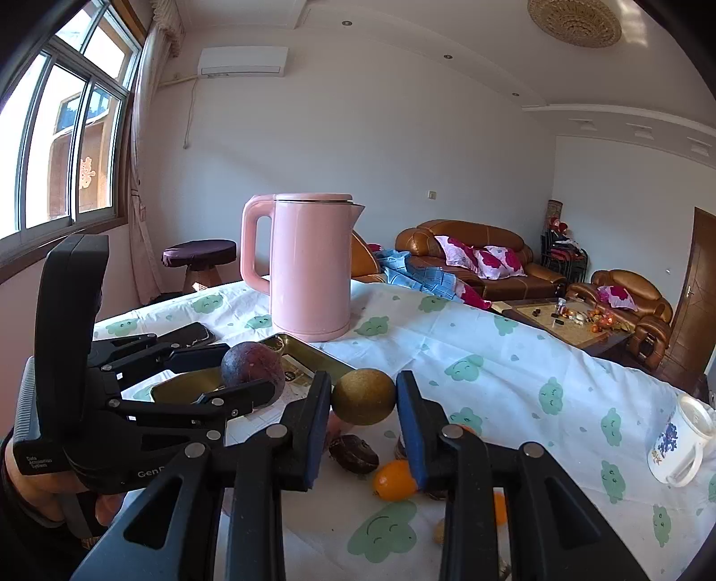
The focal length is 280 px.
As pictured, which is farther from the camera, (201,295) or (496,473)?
(201,295)

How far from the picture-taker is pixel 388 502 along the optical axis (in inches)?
7.49

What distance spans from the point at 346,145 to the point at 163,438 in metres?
2.70

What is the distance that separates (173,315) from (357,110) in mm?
2604

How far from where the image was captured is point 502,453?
67 millimetres

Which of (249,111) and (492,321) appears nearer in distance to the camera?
(492,321)

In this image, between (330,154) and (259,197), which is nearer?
(259,197)

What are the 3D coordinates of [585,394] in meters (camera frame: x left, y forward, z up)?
(-0.334, 0.293, -0.130)

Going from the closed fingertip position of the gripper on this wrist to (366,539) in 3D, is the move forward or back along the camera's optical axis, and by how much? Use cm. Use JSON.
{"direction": "forward", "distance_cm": 2.7}

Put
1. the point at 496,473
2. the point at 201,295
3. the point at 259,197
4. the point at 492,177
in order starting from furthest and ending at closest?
the point at 492,177 → the point at 201,295 → the point at 259,197 → the point at 496,473

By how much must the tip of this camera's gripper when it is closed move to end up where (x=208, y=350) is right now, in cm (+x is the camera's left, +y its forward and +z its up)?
(11.7, 5.6, 0.4)

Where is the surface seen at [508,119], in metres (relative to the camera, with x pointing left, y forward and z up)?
(-2.012, 2.702, 2.591)

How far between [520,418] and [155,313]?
59.7 centimetres

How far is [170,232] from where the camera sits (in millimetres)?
1955

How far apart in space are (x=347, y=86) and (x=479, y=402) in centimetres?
282.8

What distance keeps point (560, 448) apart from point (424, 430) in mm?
294

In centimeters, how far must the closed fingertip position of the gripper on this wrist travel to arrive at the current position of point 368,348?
29.2

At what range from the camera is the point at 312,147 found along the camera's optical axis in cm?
216.7

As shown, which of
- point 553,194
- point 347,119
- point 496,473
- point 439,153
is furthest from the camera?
point 553,194

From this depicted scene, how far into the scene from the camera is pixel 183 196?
6.225 ft

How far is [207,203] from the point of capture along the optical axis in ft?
6.62

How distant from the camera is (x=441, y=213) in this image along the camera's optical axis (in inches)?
114.21

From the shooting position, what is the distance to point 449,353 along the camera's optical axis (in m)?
0.41

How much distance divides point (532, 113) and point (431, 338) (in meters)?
4.40

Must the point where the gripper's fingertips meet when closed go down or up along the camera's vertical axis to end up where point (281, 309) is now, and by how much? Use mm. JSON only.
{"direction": "up", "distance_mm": 35}

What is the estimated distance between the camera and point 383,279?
1342 mm

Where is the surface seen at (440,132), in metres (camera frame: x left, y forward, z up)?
(-0.881, 2.516, 1.954)
